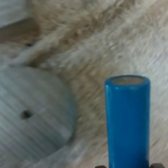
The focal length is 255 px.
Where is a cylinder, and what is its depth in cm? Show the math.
Pixel: (127, 126)
Edge pixels: (107, 138), (148, 138)
Size in the image = 148 − 107 = 41 px
Actual size ≈ 1.4 cm
Depth = focal length × actual size / size in the image = 255 × 1.4 / 41 = 8.7 cm
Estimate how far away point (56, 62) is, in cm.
15.5
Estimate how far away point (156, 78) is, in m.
0.165
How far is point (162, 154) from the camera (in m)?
0.173
